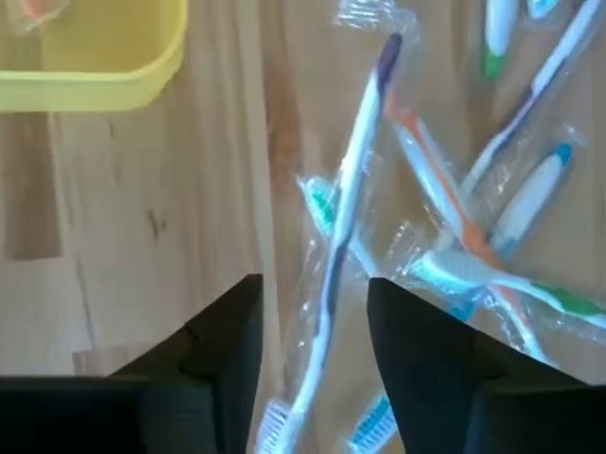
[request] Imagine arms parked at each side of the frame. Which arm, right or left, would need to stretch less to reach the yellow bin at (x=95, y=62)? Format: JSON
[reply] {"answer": "left"}
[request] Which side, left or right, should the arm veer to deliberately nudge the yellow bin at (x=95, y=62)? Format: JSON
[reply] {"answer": "left"}
